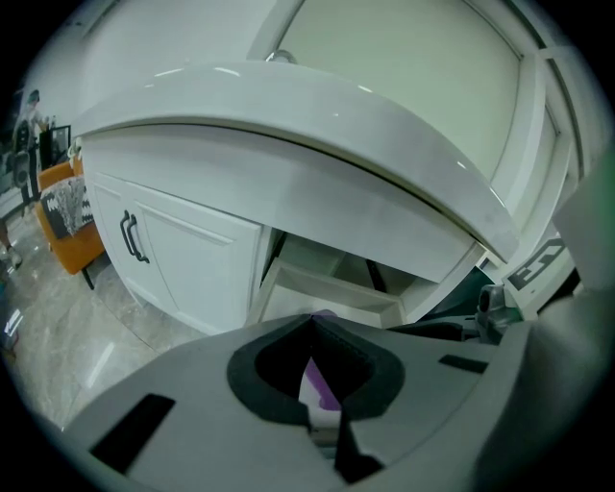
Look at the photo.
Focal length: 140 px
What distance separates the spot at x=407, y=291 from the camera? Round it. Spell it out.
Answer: Twenty-five centimetres
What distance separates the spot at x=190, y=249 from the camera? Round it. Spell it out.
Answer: Nineteen centimetres
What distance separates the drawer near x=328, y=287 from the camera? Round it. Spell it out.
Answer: Twenty-four centimetres
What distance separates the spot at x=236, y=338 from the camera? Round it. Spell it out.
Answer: Six centimetres
